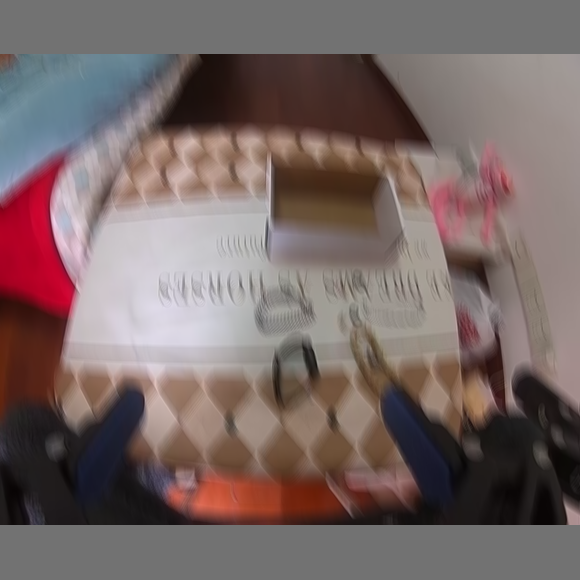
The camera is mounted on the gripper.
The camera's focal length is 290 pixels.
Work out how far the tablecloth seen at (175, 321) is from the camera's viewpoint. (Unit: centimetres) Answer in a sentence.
The depth is 34 cm.
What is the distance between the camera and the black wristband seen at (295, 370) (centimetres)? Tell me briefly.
34 cm, roughly.
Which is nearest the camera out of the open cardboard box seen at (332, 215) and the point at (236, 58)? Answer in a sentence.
The open cardboard box seen at (332, 215) is closer.
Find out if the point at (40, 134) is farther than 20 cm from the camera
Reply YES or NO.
YES
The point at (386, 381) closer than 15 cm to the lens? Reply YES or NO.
NO
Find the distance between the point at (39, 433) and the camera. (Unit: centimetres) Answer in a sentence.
I'd estimate 21 cm.
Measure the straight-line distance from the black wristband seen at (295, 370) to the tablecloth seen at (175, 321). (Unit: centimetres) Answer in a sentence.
It comes to 16 cm.
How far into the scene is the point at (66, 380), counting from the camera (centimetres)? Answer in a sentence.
The camera is 29 cm from the point at (66, 380).
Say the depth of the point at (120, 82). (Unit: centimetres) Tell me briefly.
42 cm or so.
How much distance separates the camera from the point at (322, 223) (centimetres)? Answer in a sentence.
I'd say 43 cm.
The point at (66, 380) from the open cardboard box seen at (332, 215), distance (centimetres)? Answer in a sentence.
My estimate is 46 cm.
